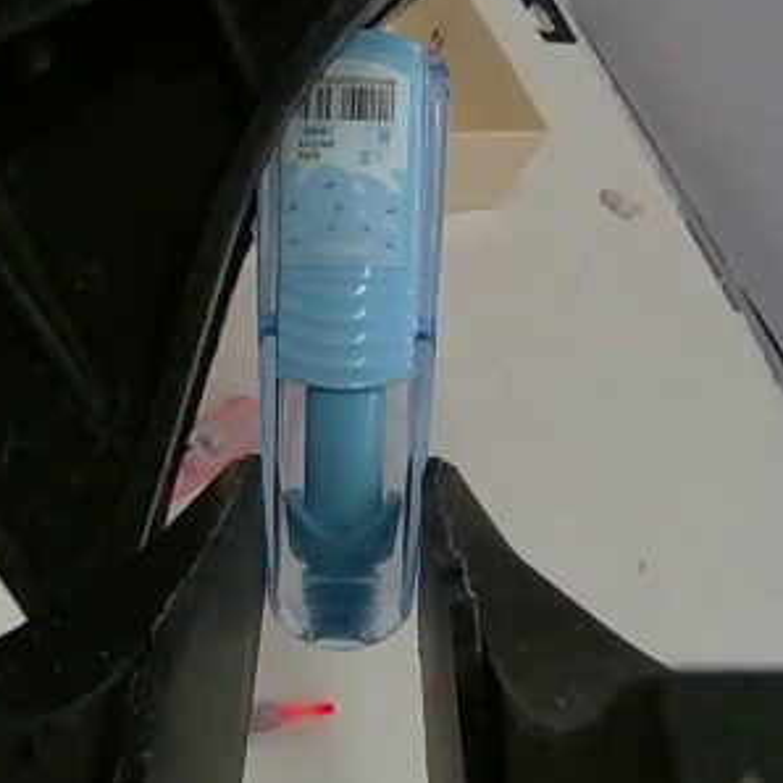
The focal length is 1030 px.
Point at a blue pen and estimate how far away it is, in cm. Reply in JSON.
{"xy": [353, 179], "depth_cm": 13.1}
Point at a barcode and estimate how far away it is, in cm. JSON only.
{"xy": [337, 95], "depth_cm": 13.0}
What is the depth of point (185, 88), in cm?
12.1
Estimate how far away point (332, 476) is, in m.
0.138
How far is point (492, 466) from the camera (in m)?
0.540
